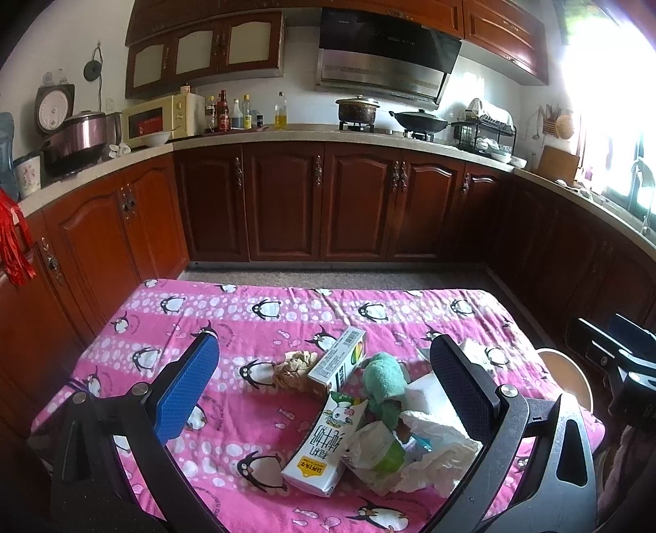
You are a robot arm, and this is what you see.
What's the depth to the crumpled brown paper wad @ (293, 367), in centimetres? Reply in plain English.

The photo places the crumpled brown paper wad @ (293, 367) at a depth of 29.3 cm.

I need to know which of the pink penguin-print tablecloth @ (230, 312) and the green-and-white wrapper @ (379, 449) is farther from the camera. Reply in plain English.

In this photo, of the pink penguin-print tablecloth @ (230, 312) and the green-and-white wrapper @ (379, 449), the more distant one is the pink penguin-print tablecloth.

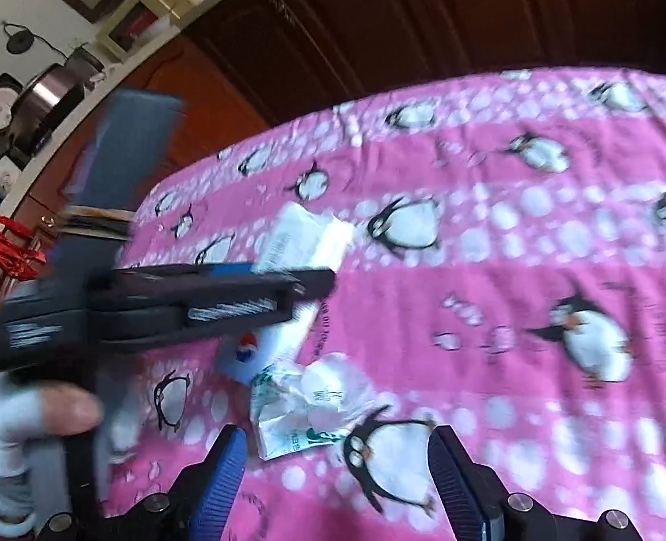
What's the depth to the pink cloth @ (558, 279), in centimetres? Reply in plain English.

The photo places the pink cloth @ (558, 279) at a depth of 15.5 cm.

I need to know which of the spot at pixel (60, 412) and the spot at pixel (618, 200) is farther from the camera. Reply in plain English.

In this photo, of the spot at pixel (60, 412) and the spot at pixel (618, 200), the more distant one is the spot at pixel (618, 200).

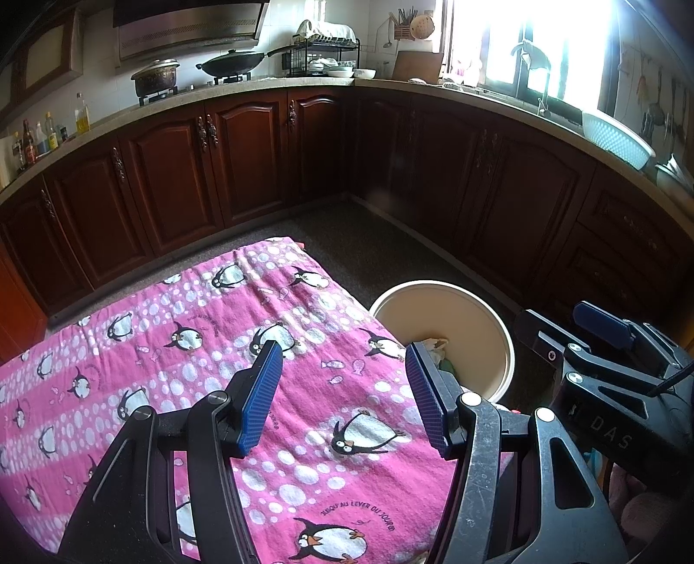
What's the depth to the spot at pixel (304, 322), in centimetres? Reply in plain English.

The photo places the spot at pixel (304, 322) at a depth of 31.5 cm.

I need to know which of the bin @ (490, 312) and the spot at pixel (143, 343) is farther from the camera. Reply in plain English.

In this photo, of the bin @ (490, 312) and the spot at pixel (143, 343), the more distant one is the bin @ (490, 312).

